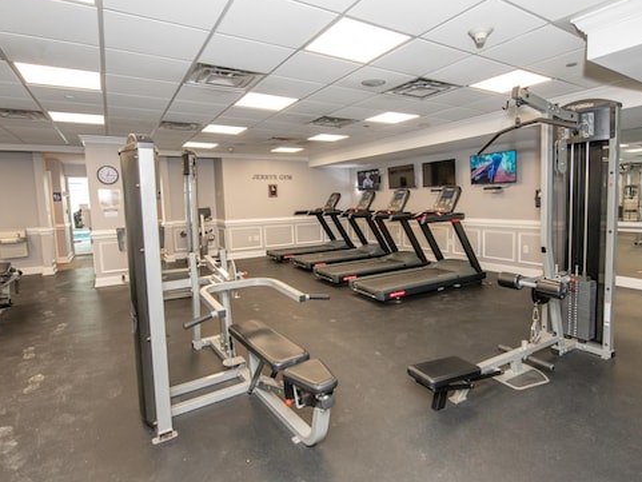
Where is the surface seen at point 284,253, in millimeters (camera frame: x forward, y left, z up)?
(9226, 810, -287)

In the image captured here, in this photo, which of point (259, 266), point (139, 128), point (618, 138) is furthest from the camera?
point (259, 266)

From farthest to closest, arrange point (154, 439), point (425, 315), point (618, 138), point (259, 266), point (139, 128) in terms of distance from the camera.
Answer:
point (259, 266)
point (139, 128)
point (425, 315)
point (618, 138)
point (154, 439)

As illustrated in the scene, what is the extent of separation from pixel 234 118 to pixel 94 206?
3.55 meters

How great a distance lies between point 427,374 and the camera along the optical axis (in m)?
2.59

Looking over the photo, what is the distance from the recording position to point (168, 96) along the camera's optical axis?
187 inches

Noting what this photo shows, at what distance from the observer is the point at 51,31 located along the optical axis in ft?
9.83

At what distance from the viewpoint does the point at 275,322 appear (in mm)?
4889

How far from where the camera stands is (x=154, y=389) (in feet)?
8.47

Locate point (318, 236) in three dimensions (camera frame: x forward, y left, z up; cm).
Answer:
(1116, 3, 11)

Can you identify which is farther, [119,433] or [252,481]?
[119,433]

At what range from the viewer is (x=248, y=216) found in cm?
1020

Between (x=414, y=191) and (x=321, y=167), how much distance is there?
2997 mm

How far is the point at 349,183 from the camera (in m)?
11.6

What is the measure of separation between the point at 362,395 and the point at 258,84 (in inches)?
131

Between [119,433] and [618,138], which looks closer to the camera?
[119,433]

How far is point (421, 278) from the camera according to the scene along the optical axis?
5.97 m

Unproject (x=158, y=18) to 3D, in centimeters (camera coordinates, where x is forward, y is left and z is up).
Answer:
(276, 110, 153)

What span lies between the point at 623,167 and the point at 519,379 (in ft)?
28.9

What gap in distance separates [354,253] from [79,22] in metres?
6.53

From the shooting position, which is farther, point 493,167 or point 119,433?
point 493,167

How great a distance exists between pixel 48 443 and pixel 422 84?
448 cm

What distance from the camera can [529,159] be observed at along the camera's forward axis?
6585mm
